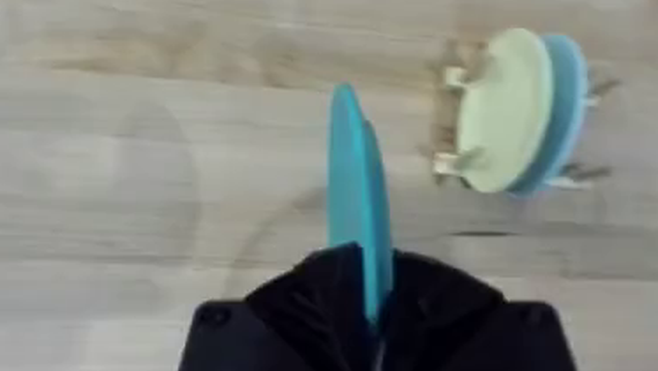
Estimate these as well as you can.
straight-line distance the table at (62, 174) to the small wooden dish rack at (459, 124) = 0.296m
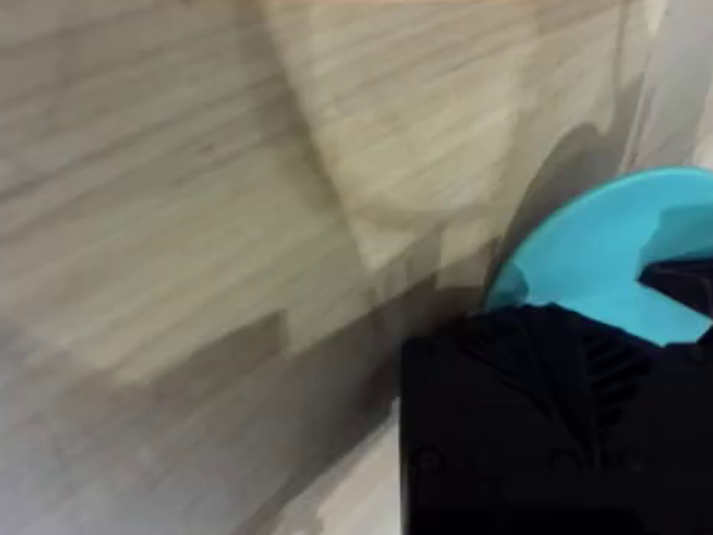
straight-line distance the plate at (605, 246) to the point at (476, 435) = 0.103m
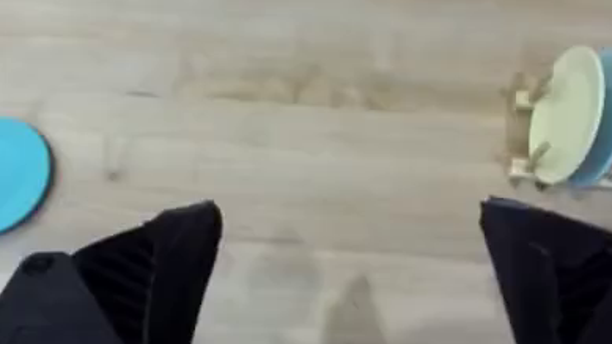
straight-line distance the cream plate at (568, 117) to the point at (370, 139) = 0.174m
